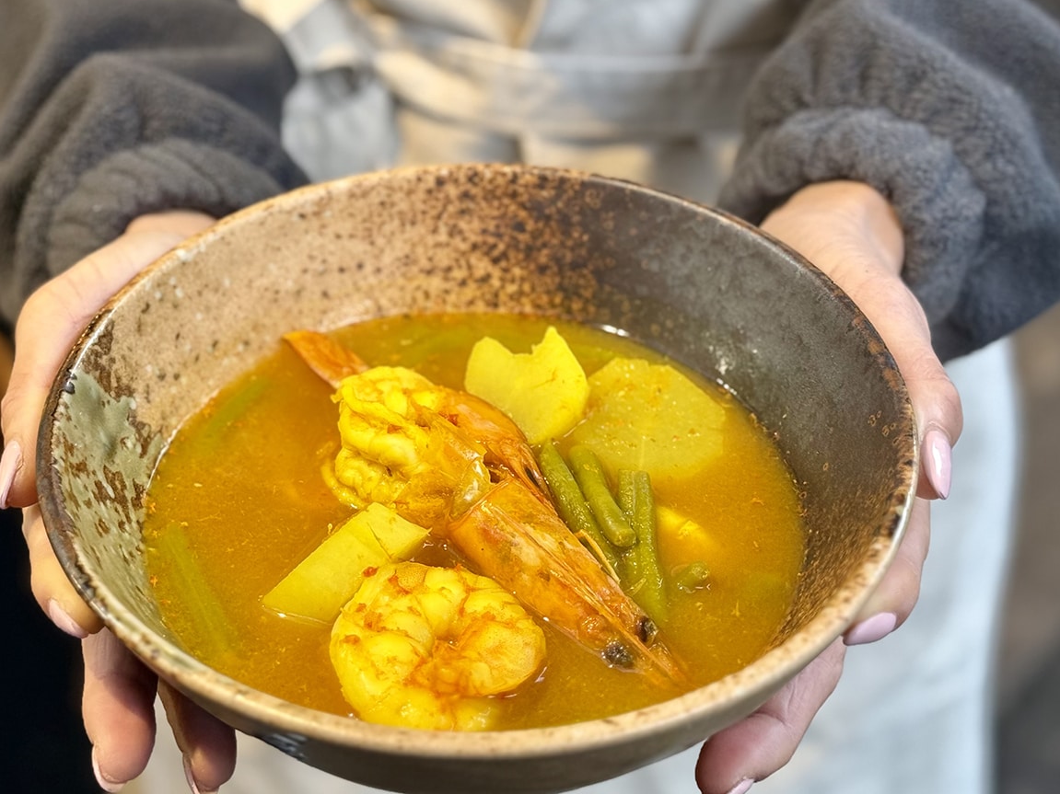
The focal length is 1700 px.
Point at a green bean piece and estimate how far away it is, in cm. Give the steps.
Position in the image: (645, 543)
Edge pixels: (634, 471), (656, 619)
Size in the image = sqrt((656 - 634)**2 + (619 - 471)**2) = 150 px
True size ~ 3.8 cm
Distance from the camera = focal length * true size / size in the image = 1700 * 3.8 / 150 = 43.1 cm
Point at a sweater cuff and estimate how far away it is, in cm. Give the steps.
Position in the image: (885, 169)
Edge pixels: (758, 136), (979, 238)
Size in the image = sqrt((979 - 758)**2 + (238 - 136)**2) = 243 px
True size ~ 7.4 cm
Distance from the camera = focal length * true size / size in the image = 1700 * 7.4 / 243 = 51.8 cm
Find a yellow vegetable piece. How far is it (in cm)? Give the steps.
Position in the image: (345, 564)
Edge pixels: (276, 611), (409, 521)
Size in the image = sqrt((409 - 276)**2 + (611 - 521)**2) = 161 px
True size ~ 4.0 cm
Distance from the camera = focal length * true size / size in the image = 1700 * 4.0 / 161 = 42.2 cm
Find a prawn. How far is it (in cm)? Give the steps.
Position in the image: (476, 498)
Edge pixels: (291, 332), (686, 685)
Size in the image = sqrt((686 - 291)**2 + (685 - 332)**2) = 530 px
True size ~ 13.8 cm
Distance from the camera = focal length * true size / size in the image = 1700 * 13.8 / 530 = 44.3 cm
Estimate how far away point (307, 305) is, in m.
0.508
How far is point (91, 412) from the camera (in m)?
0.442
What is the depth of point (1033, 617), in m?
0.974
